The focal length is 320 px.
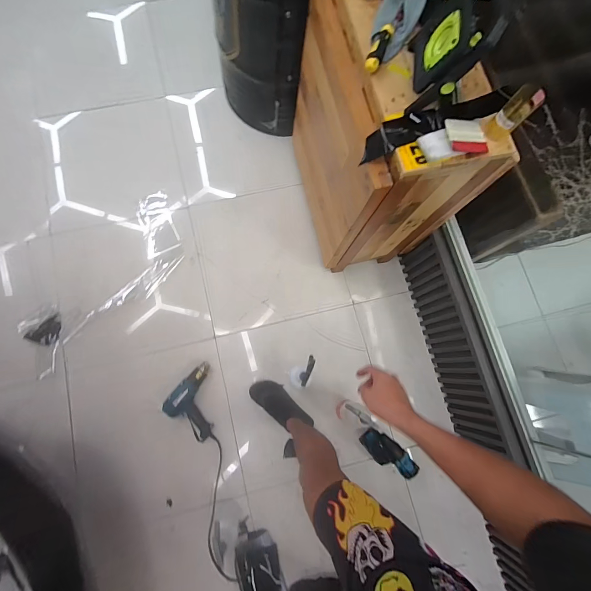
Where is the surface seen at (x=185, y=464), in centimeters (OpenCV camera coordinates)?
(-43.1, 65.6, 118.7)

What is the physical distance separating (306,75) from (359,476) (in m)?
1.44

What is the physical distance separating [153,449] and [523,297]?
5.768 feet

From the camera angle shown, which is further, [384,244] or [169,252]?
[169,252]

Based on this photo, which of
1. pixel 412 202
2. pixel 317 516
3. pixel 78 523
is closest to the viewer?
pixel 317 516

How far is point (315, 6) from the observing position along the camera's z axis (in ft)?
2.79

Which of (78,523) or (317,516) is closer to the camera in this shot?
(317,516)

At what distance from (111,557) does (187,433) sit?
0.49 m

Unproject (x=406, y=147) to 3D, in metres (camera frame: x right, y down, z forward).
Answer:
(0.235, -0.319, 0.714)

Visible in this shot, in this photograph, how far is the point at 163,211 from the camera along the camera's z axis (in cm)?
141.1

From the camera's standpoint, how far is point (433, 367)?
1380 millimetres

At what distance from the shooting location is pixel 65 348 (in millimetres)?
1247

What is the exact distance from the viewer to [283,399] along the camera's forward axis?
1285mm

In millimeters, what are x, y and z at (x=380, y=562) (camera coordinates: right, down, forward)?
(130, 419, 500)

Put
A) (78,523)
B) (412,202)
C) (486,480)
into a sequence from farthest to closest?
(78,523) → (412,202) → (486,480)

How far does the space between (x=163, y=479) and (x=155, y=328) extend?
23.21 inches

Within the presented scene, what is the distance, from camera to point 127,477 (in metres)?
1.17

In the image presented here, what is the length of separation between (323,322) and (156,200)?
3.063 ft

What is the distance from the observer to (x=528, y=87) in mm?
661

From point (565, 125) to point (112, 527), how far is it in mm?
2312

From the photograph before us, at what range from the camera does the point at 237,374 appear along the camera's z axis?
127.7cm

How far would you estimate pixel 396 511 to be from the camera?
1195mm

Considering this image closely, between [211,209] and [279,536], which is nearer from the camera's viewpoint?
[279,536]
